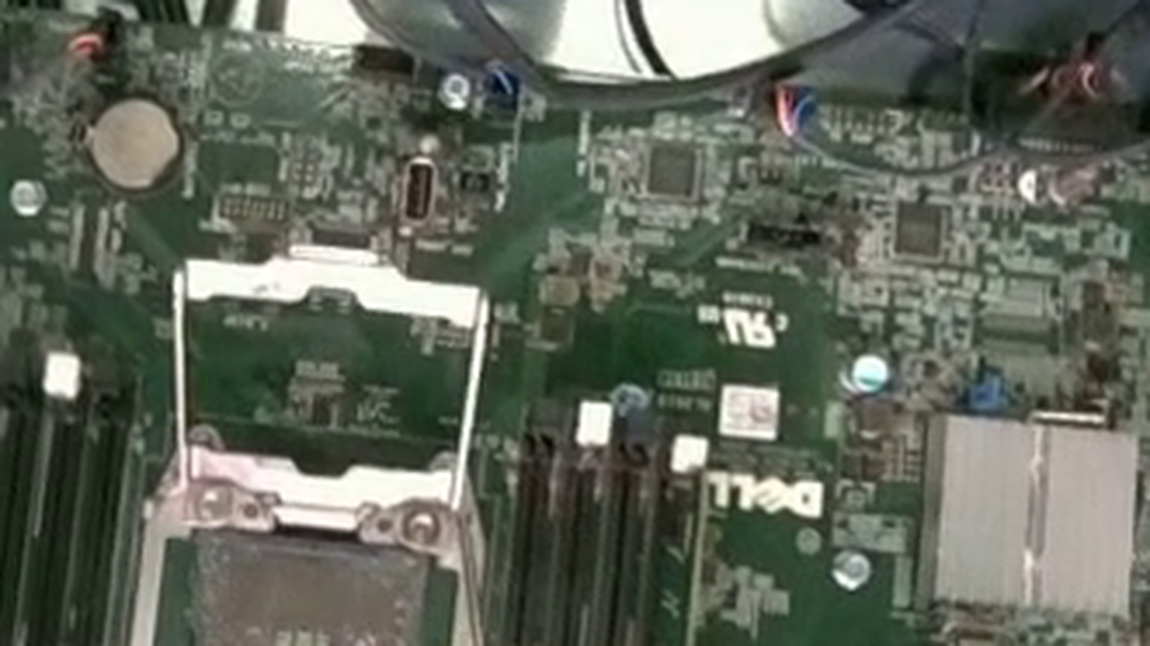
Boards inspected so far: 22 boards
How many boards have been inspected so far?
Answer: 22 boards.
To grasp the finned silver heatsink at (1030, 512), what opening width is needed, in millimeters? A rough figure will do. Answer in a sentence.
Answer: The breadth of the finned silver heatsink at (1030, 512) is about 46 mm.
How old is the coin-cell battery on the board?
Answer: Can't tell from the photo.
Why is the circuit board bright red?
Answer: It isn't red; it's green.
Distance of the finned silver heatsink at (1030, 512) from the lens, in millimeters? A rough figure will do. Answer in a sentence.
Answer: The finned silver heatsink at (1030, 512) has a depth from the camera of 300 mm.
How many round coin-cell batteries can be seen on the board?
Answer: One.
